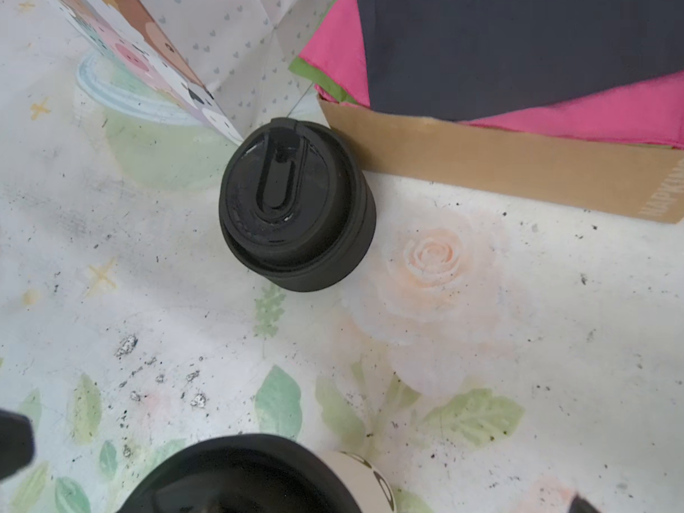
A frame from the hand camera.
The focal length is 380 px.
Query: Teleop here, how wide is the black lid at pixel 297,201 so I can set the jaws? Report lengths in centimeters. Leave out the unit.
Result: 9
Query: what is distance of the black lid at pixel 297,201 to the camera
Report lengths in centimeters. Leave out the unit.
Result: 20
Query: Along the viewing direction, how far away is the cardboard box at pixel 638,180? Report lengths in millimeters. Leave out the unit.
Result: 185
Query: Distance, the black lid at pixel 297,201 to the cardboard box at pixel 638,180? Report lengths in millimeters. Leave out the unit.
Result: 173
